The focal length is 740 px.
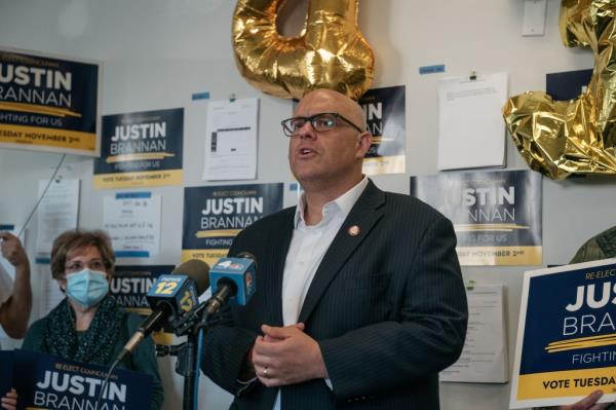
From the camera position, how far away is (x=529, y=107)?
2221mm

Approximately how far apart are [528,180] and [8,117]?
1986mm

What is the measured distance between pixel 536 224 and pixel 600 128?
0.36m

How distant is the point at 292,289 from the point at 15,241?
1676 millimetres

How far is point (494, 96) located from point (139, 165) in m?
1.49

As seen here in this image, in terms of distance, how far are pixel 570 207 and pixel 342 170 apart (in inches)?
30.6

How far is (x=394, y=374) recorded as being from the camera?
1.62m

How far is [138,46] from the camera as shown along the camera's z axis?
10.3 ft

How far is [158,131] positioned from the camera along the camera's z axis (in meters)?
3.05

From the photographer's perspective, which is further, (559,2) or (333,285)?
(559,2)

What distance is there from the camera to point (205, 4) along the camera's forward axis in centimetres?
299

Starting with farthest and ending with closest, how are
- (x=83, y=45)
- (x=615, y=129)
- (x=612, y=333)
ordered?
1. (x=83, y=45)
2. (x=615, y=129)
3. (x=612, y=333)

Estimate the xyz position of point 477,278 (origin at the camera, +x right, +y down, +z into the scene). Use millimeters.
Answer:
(543, 236, 2373)

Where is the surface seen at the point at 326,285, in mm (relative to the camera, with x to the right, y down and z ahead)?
(45, 189, 1752)

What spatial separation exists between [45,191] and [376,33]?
5.37ft

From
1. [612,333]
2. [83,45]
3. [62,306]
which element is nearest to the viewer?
[612,333]

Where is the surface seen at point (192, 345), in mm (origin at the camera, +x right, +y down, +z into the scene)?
(-215, 262, 1381)

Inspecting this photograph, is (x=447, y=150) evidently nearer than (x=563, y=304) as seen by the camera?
No

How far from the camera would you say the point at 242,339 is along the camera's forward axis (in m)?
1.82

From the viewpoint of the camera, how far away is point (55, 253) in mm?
2799

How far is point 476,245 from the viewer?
2.38m

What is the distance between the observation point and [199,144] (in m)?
2.95

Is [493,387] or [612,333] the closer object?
[612,333]
